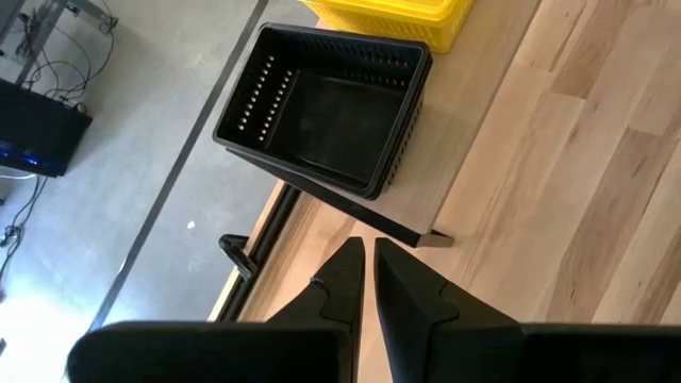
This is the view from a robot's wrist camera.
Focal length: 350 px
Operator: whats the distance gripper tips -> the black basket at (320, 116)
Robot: roughly 25.3 centimeters
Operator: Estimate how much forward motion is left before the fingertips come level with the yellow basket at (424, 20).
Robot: roughly 19.2 centimeters
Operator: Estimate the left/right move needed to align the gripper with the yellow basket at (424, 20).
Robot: right: 5.0 centimeters
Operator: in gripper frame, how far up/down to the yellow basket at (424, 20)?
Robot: up: 9.1 centimeters
